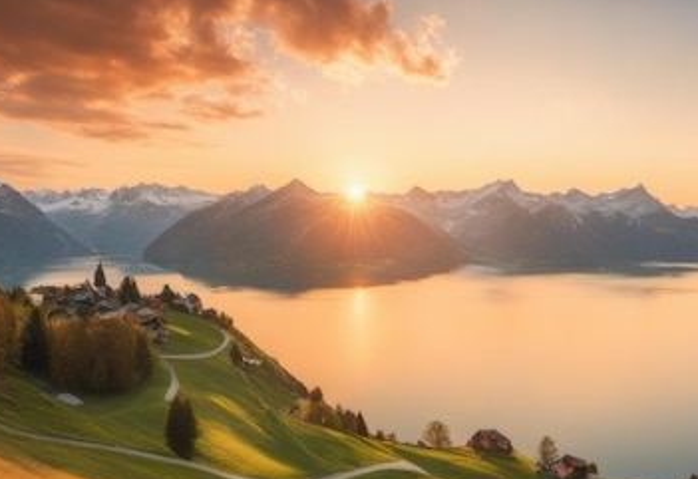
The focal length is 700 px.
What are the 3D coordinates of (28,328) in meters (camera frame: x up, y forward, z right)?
(-10.47, 84.30, -35.98)

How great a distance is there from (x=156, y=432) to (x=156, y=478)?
2506 cm

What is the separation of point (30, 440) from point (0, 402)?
15044mm

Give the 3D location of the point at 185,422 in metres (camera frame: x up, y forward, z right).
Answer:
(-14.91, 57.68, -12.93)

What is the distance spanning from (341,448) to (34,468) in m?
50.3

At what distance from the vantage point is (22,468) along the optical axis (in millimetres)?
30889

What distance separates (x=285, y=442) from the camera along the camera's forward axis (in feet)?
241

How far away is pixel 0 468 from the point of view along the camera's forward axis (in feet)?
92.8

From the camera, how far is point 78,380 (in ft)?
272

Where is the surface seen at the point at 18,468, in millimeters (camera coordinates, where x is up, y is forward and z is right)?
(-9569, 30353, -13512)

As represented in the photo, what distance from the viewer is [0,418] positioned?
49843 millimetres

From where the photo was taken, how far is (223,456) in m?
61.0

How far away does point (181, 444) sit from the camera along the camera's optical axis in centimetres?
5720

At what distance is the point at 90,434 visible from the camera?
176ft

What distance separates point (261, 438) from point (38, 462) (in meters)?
39.0

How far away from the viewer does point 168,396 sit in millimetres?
82097

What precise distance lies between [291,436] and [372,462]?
9399 mm

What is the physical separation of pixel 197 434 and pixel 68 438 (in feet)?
40.0
